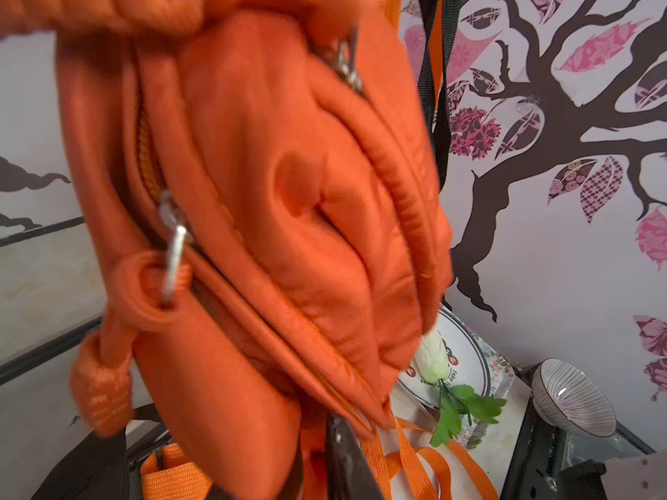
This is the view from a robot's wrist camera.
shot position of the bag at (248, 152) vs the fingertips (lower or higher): higher
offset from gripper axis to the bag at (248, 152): left: 0.01 metres, up: 0.08 metres
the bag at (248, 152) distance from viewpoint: 0.06 metres
